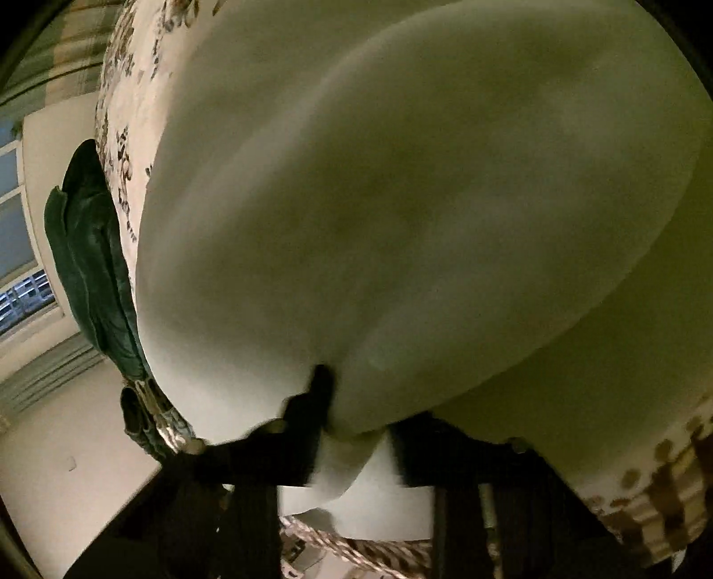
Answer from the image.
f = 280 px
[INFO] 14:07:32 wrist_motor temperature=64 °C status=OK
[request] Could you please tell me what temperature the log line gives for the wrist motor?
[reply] The log line gives a wrist motor temperature of 64 °C.
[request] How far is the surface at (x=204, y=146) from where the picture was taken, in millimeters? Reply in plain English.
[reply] Around 109 mm.
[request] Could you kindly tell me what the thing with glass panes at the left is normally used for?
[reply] It is normally used to let daylight into a room and to let people see outside.
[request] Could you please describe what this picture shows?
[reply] A black gripper is pinching a piece of pale fabric in a room with patterned fabric, a dark green fabric item and a window, all seen at a sideways tilt.
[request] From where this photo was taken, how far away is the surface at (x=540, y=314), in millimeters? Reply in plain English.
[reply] 65 mm, roughly.
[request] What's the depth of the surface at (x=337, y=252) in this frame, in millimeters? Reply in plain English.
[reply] The camera is 89 mm from the surface at (x=337, y=252).
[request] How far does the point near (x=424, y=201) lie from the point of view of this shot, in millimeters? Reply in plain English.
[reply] Estimated at 76 mm.
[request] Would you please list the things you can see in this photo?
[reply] I can see black gripper fingers, pale fabric, floral and other patterned fabric, a dark green fabric item, a window, striped curtains and a plain wall.
